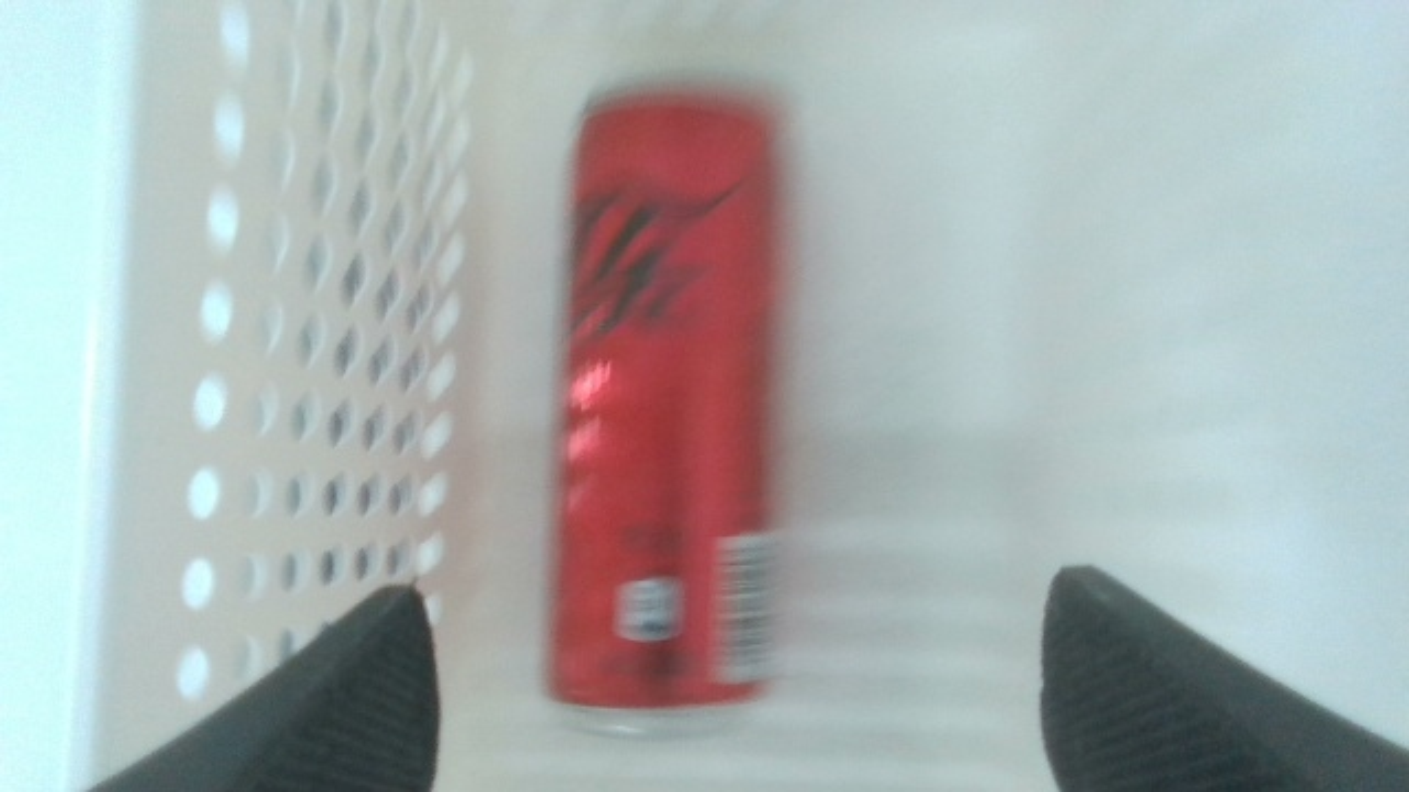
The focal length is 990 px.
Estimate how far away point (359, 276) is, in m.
0.22
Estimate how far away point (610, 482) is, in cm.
21.0
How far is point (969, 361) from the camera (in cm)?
26.5
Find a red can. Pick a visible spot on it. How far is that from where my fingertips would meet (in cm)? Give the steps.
Where the fingertips would meet: pixel (747, 641), depth ~ 11.9 cm
Red can: pixel (665, 397), depth ~ 20.8 cm
Forward = object depth - fingertip depth = 20.8 - 11.9 = 8.9 cm
Right of the fingertips ~ -1.4 cm
Down from the fingertips ~ -3.0 cm
Straight-line distance = sqrt(forward**2 + right**2 + down**2) = sqrt(8.9**2 + (-1.4)**2 + (-3.0)**2) = 9.5 cm
